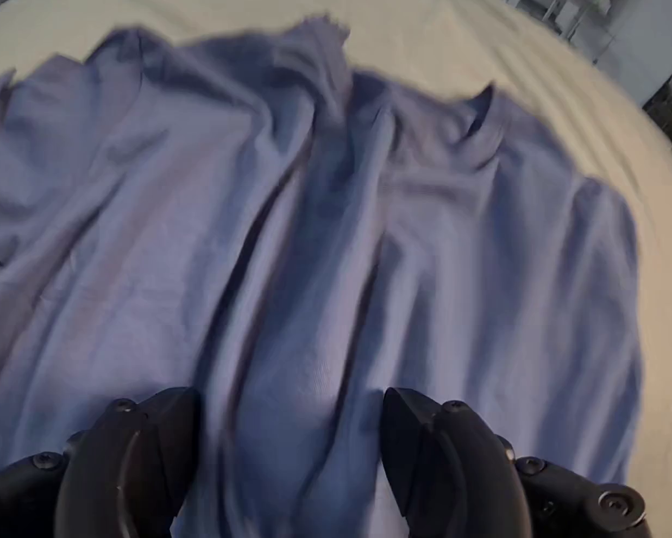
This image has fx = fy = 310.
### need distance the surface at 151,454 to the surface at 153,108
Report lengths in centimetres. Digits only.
18.0

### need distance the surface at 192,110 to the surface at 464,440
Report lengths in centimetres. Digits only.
20.4

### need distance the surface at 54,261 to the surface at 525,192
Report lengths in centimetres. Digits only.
30.4

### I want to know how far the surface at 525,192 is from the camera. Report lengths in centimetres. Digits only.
20.5

